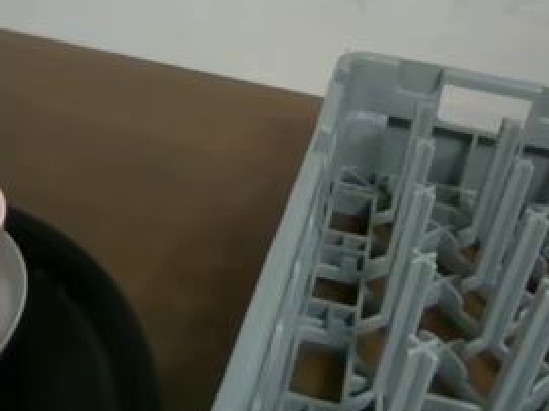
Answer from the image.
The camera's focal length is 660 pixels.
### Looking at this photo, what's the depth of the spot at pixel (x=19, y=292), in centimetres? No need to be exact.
approximately 31 cm

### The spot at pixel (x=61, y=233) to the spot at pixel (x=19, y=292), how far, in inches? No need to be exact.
approximately 2 in

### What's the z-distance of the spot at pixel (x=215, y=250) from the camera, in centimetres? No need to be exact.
approximately 41 cm

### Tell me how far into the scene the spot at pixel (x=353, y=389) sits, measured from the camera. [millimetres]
approximately 310 mm

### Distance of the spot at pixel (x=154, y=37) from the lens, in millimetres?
approximately 641 mm

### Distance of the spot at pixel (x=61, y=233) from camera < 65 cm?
yes

